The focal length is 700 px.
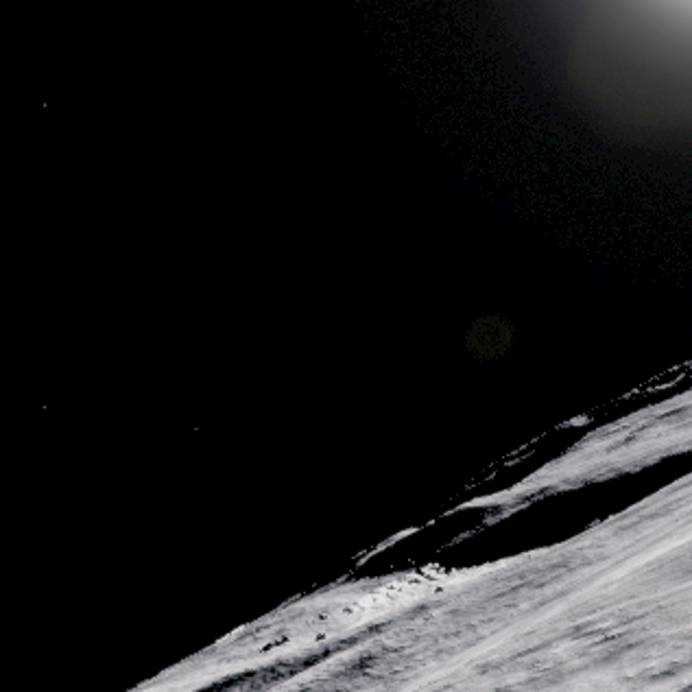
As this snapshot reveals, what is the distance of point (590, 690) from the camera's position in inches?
278

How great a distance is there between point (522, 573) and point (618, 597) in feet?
180

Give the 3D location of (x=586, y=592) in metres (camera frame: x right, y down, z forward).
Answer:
(8.70, 9.05, 23.25)

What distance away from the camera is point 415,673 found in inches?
1586

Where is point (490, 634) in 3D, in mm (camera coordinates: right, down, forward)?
(8474, 17097, 37854)

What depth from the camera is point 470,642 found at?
39.8 metres

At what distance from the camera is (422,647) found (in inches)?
2036

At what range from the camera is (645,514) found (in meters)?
62.7

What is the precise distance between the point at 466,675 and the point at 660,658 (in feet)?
25.7

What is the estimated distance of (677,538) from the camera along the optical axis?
24.4 m

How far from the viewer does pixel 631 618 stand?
1014cm

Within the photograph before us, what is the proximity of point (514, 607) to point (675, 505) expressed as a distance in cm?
2072

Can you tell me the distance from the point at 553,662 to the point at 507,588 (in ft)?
180

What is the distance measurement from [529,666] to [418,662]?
39.0m

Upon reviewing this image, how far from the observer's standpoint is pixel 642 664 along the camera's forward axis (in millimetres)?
7035

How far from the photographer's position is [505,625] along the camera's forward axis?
37.6 metres

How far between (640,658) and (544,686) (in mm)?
1522

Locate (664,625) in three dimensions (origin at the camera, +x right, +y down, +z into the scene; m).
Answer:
(4.20, 3.72, 8.29)
